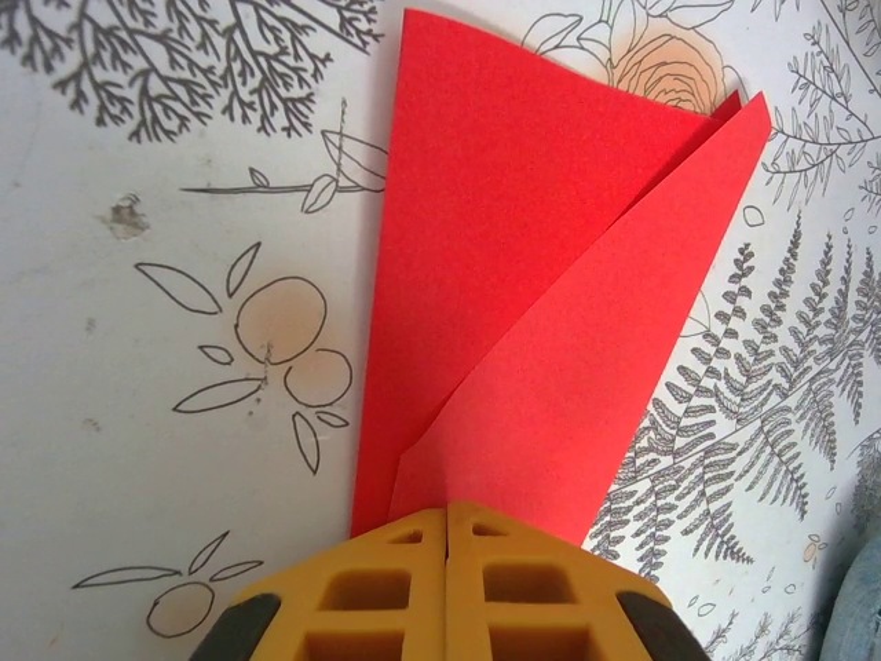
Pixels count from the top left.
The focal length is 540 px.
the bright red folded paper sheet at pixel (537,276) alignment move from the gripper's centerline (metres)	right by 0.02 and up by 0.04
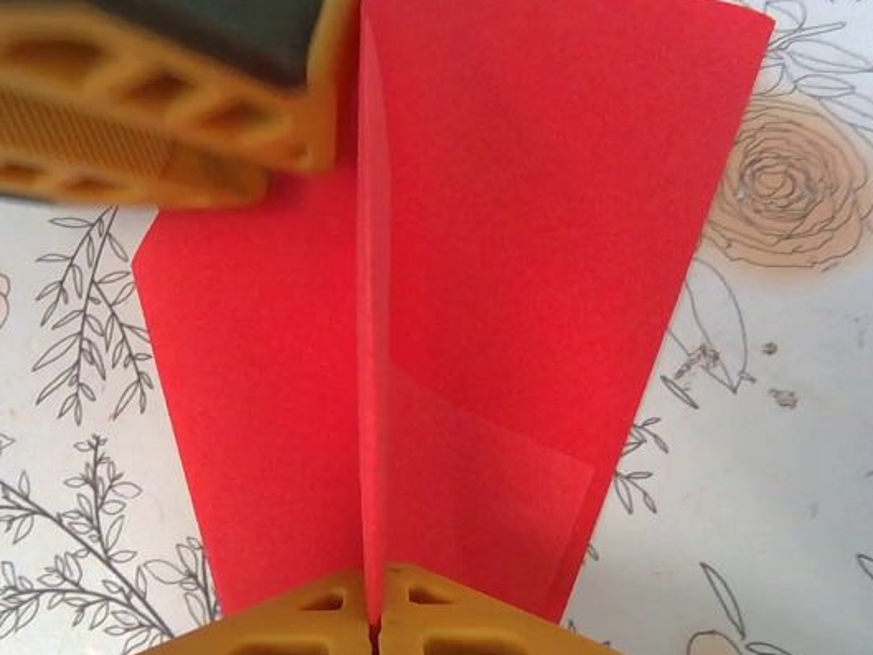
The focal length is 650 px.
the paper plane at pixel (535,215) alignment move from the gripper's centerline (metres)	right by 0.03 and up by 0.04
